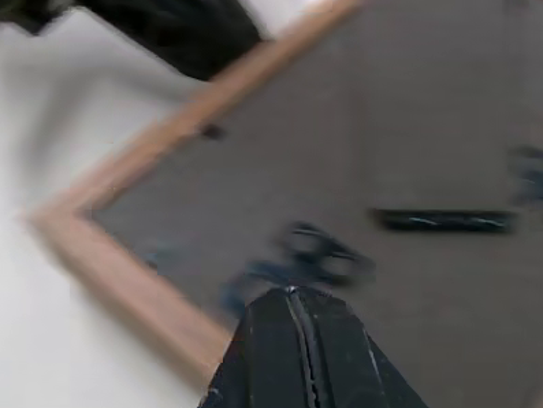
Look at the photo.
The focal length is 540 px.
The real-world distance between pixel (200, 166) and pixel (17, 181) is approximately 3 inches.
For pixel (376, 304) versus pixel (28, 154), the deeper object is pixel (28, 154).
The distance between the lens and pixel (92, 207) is 6 inches.
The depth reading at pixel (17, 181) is 7 inches.
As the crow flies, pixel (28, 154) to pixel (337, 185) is 4 inches.
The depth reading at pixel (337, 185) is 6 inches.
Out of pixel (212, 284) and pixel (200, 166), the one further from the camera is pixel (200, 166).
